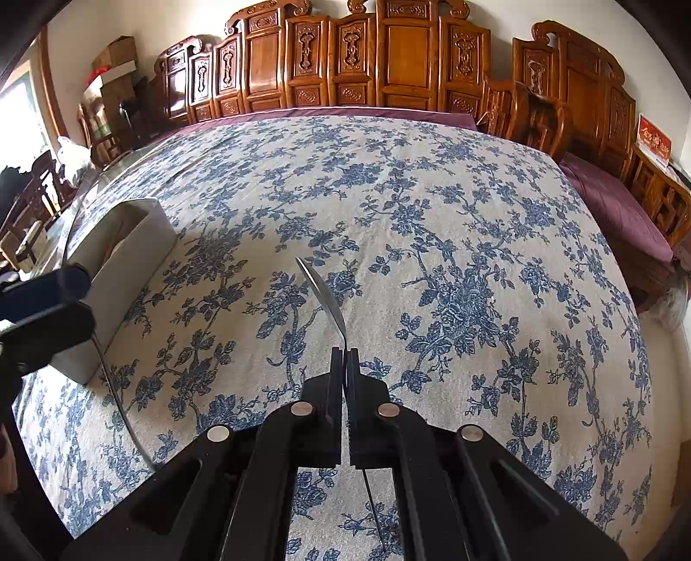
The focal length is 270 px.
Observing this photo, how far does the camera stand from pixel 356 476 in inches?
4.69

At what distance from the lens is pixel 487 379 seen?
0.147 meters

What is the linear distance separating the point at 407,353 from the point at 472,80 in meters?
1.174

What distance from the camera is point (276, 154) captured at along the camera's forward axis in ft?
1.236

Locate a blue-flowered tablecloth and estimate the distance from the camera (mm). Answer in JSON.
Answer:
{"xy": [432, 259], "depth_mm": 213}

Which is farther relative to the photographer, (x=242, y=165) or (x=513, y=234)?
(x=242, y=165)

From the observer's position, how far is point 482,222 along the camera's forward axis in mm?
241

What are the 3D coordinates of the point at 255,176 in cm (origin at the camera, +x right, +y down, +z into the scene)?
(-12.4, -15.9, 33.1)

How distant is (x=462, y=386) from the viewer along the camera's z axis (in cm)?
14.6

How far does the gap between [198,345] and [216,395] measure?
0.044 metres

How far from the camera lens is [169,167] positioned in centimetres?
43.0

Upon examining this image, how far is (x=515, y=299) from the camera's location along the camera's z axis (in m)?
0.182

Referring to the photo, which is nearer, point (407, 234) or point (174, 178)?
point (407, 234)

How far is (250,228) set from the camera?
255 millimetres

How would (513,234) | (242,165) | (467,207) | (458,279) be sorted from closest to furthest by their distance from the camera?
1. (458,279)
2. (513,234)
3. (467,207)
4. (242,165)

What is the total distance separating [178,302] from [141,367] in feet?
0.219

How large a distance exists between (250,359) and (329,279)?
0.085 meters

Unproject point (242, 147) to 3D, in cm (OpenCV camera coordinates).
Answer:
(-19.1, -27.0, 42.2)
